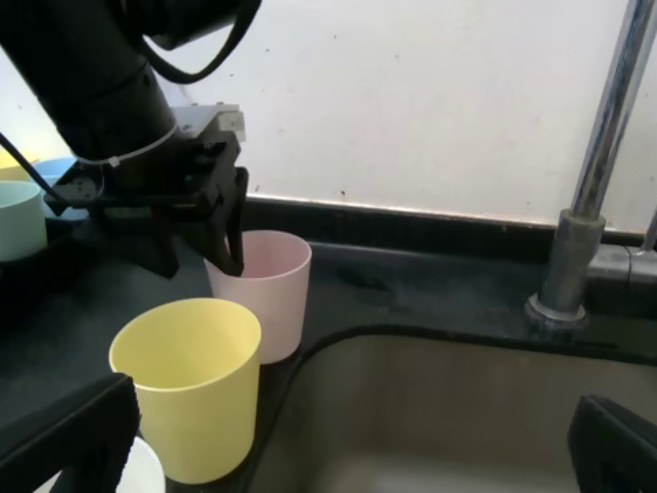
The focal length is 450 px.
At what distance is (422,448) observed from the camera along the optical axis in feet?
0.957

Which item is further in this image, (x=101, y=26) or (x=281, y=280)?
(x=281, y=280)

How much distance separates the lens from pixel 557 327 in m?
0.389

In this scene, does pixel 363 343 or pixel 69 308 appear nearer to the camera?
pixel 363 343

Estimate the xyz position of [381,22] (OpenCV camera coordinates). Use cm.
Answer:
(5.2, -21.6, 43.1)

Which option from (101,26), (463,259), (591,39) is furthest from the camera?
(463,259)

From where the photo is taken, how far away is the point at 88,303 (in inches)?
16.62

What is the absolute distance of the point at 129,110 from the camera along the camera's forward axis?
0.223 metres

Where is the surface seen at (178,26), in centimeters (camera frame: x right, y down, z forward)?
(-7.3, -10.7, 22.3)

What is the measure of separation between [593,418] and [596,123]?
32.2cm

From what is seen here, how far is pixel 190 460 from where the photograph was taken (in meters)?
0.240

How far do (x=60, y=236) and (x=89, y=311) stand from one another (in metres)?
0.102

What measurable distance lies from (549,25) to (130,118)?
0.379 metres

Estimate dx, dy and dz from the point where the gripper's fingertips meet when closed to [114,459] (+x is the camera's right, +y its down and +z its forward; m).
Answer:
(-0.048, 0.006, -0.007)

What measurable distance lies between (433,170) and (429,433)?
28.1 cm

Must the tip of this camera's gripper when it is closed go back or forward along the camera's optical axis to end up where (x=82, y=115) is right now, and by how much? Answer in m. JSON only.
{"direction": "forward", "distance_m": 0.117}

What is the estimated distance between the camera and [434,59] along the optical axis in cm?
43.6

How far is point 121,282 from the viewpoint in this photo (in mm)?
453

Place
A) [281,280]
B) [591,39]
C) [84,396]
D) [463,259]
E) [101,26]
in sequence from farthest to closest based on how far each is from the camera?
[463,259] → [591,39] → [281,280] → [101,26] → [84,396]

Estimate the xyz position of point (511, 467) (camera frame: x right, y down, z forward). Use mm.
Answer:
(117, 141, 278)

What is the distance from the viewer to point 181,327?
273 mm

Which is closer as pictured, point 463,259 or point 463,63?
point 463,63

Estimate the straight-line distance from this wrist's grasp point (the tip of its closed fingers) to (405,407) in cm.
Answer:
24.3

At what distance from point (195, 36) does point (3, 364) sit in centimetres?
28.9

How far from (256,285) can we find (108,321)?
17.5 cm

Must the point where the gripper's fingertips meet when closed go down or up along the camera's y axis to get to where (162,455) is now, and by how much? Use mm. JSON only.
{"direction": "down", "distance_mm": 76}

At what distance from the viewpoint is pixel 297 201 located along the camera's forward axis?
51.8 cm
